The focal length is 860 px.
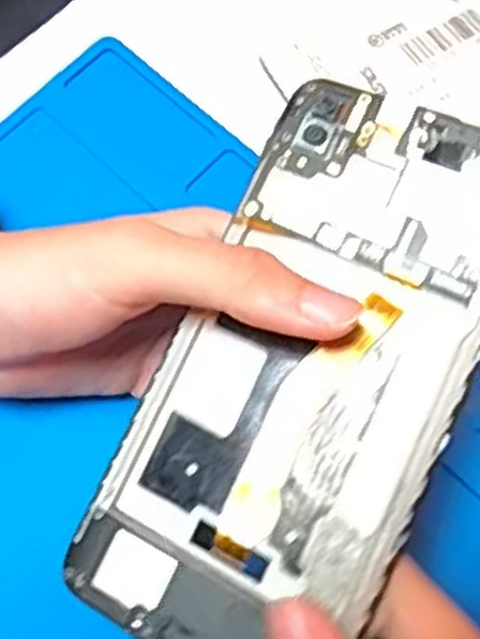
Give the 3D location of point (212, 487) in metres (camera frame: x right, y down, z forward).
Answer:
(-0.007, 0.041, 0.224)

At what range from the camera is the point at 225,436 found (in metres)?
0.226

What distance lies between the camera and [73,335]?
219 mm

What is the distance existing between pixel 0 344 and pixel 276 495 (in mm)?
80

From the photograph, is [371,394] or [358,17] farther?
[358,17]

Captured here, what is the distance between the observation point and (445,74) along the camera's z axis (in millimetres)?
322

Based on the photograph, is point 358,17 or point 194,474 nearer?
point 194,474

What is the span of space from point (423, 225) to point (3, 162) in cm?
16.5

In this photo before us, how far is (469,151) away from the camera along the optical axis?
0.732ft

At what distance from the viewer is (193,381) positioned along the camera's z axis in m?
0.229

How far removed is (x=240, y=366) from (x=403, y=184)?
0.207 ft

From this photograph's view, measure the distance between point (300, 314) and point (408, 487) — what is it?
4.8 centimetres

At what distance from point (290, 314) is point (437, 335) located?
4.0cm

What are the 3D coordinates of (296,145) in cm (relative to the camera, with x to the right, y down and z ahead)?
(1.5, -4.8, 23.4)

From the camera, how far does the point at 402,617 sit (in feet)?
0.691

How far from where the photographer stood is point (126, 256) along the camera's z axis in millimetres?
206

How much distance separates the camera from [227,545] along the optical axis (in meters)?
0.221

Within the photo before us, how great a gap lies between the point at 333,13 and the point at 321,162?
0.418 feet

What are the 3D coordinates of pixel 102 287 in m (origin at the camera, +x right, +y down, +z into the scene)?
(-0.034, -0.008, 0.208)

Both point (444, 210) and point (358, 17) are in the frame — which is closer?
point (444, 210)

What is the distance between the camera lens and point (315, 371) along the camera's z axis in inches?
8.82
